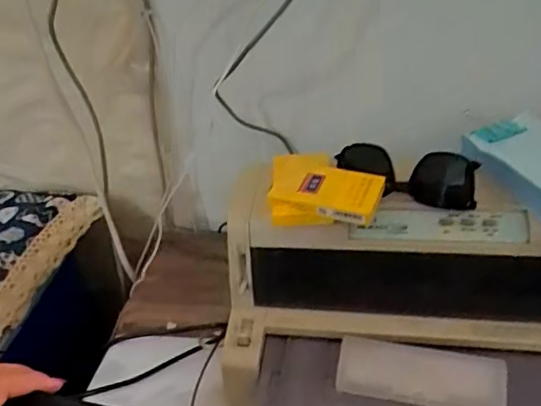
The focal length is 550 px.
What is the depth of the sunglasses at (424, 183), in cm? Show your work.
Endpoints: (337, 166), (475, 181)
Physical size: about 13.5 cm
Apparent size = sqrt((475 - 337)^2 + (181 - 166)^2) = 139 px
Depth = focal length * physical size / apparent size = 550 * 13.5 / 139 = 53.4 cm
